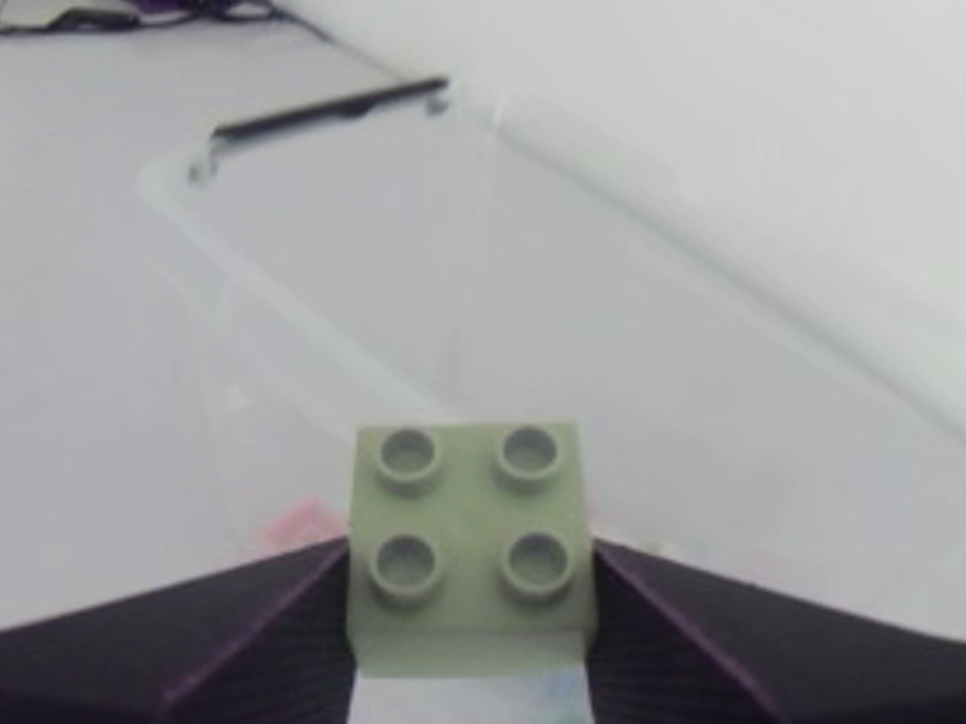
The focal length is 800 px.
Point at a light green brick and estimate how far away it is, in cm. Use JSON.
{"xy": [470, 533], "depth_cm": 10.1}
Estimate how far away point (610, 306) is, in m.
0.35
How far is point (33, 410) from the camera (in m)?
0.36
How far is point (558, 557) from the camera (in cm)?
9.8
